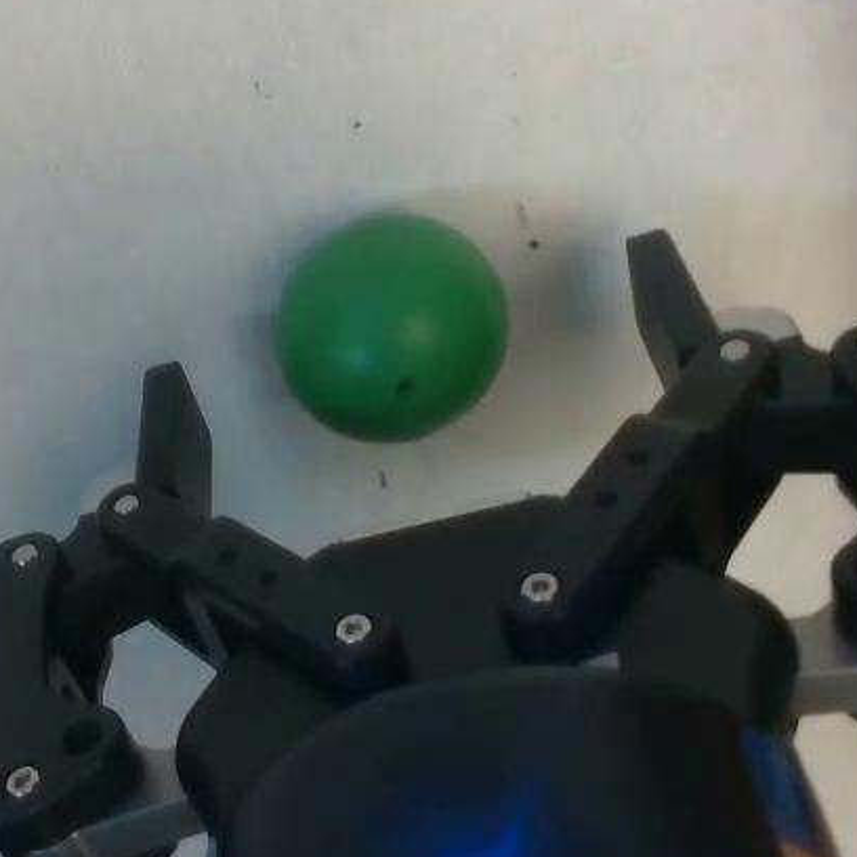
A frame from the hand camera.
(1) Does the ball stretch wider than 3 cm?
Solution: yes
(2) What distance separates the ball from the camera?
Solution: 22.1 cm
